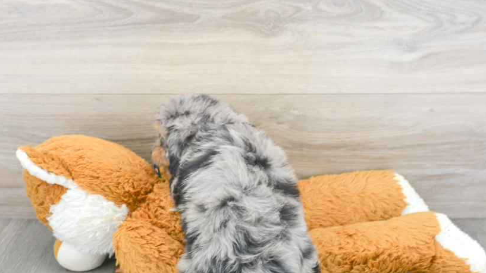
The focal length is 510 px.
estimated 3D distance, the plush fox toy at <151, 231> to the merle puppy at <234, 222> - 124 millimeters.
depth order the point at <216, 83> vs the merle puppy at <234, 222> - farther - The point at <216, 83>.
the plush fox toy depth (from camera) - 631 millimeters.
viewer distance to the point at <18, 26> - 737 millimeters.
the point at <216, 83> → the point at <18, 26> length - 299 millimeters.
